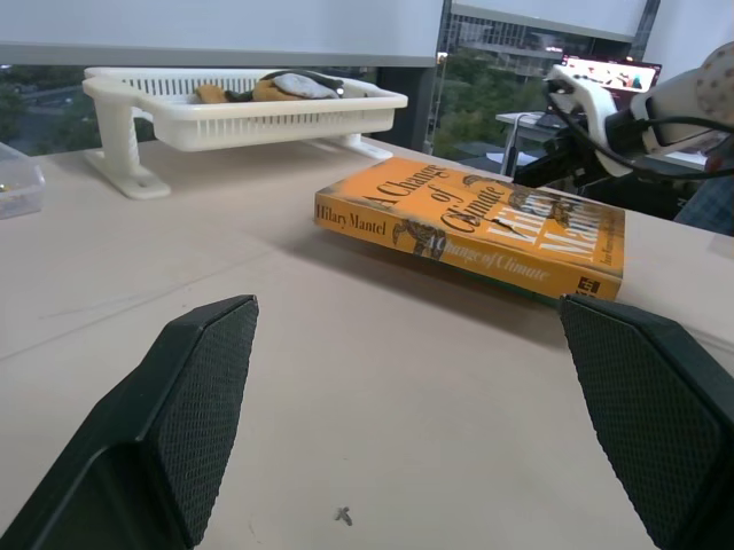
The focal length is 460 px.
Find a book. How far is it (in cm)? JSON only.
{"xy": [469, 222], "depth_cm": 36.1}
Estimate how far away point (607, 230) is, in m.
0.364
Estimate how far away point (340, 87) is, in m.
0.680
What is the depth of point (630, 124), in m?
0.388
